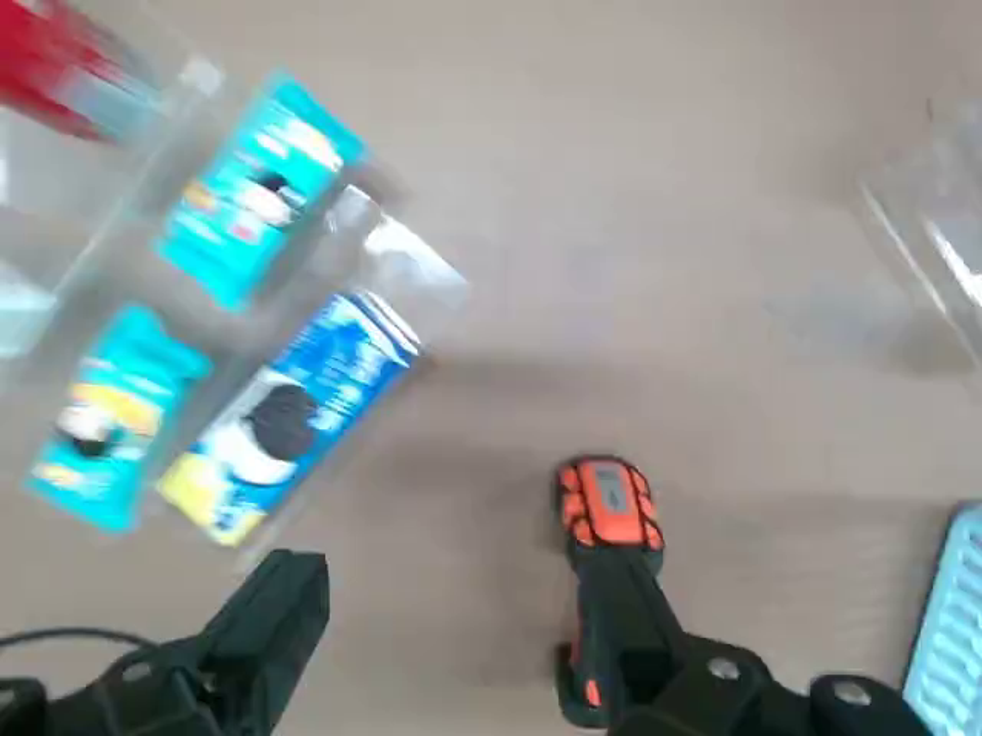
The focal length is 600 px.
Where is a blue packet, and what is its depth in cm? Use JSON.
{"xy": [134, 379], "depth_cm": 33.0}
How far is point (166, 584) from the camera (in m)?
0.483
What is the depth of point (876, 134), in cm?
45.7
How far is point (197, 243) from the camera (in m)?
0.323
